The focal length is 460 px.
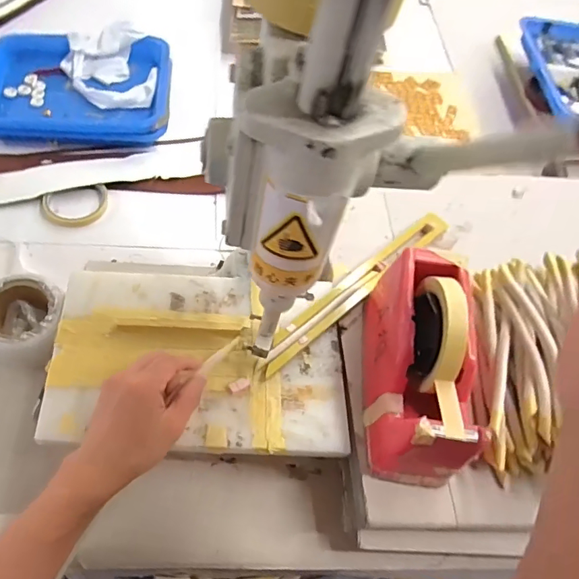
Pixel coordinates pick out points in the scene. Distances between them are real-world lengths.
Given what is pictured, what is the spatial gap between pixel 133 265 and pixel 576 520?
1.709ft

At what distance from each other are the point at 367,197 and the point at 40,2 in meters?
0.707

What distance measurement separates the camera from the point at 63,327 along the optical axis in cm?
45.0

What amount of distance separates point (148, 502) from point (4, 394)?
0.198 metres

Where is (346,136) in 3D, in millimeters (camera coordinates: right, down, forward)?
(26, -74, 255)

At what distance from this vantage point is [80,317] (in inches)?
18.06

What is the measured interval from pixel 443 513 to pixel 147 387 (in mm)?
288

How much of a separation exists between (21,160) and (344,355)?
534 mm

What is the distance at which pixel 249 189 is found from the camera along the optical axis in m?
0.303

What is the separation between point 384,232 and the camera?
60.7 cm

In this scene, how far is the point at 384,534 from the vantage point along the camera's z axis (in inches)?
15.99

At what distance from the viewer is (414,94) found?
86.2 centimetres

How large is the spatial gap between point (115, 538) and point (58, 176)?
19.05 inches

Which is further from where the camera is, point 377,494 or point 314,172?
point 377,494

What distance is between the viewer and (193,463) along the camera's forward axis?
453mm

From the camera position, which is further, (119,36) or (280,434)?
(119,36)

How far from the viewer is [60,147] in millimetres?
671

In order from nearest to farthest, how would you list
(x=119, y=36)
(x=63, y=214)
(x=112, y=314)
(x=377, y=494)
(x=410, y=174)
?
(x=410, y=174) → (x=377, y=494) → (x=112, y=314) → (x=63, y=214) → (x=119, y=36)

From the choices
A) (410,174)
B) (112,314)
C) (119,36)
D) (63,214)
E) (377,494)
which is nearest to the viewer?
(410,174)

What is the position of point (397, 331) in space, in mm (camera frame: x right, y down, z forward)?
(93, 42, 432)

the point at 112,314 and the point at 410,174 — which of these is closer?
the point at 410,174

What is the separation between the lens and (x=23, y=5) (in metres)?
0.825

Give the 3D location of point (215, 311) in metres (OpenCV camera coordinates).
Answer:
(-0.082, 0.027, 0.498)
